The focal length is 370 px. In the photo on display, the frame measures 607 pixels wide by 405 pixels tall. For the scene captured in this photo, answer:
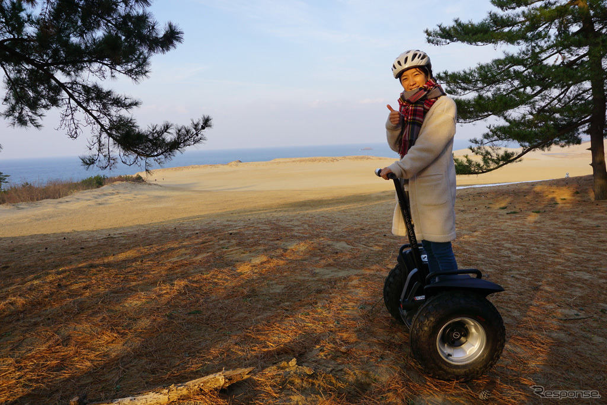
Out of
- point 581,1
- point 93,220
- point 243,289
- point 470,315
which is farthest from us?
point 93,220

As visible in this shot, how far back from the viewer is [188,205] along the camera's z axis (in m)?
15.6

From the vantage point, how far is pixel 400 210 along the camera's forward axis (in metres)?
2.64

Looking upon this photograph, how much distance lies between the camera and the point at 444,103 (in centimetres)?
242

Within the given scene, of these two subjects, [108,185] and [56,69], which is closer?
[56,69]

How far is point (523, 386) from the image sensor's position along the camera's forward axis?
7.41ft

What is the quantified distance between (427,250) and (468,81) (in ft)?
26.4

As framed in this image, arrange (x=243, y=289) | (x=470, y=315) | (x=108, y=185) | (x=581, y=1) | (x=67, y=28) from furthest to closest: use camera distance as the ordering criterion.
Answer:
(x=108, y=185), (x=581, y=1), (x=67, y=28), (x=243, y=289), (x=470, y=315)

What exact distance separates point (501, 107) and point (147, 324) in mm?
8491

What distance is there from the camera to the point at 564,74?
7.47 meters

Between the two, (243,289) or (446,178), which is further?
(243,289)

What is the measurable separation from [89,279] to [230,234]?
2580 millimetres

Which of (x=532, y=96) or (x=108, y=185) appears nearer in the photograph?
(x=532, y=96)

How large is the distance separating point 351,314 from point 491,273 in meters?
2.01

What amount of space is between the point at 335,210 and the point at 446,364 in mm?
8615

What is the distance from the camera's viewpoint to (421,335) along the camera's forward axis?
7.39ft

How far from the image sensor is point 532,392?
2197 mm

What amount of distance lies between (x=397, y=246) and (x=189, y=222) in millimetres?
5992

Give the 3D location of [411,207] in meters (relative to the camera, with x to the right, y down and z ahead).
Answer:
(0.74, 0.04, 2.53)

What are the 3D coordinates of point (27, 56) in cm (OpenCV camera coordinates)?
(-393, -208, 527)

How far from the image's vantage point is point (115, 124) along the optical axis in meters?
5.65

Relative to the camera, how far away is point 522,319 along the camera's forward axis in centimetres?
312

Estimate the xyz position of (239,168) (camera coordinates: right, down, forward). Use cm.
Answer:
(-692, -364, 3981)
